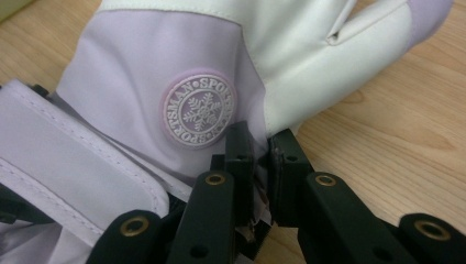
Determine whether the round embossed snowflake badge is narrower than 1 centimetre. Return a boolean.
False
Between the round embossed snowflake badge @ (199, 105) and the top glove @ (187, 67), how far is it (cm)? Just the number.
1.4
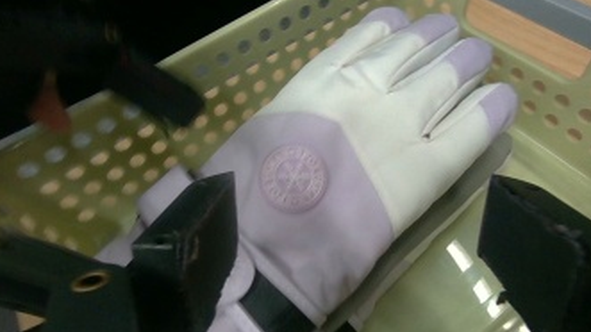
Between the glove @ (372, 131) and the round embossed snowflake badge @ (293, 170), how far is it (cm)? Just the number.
3.9
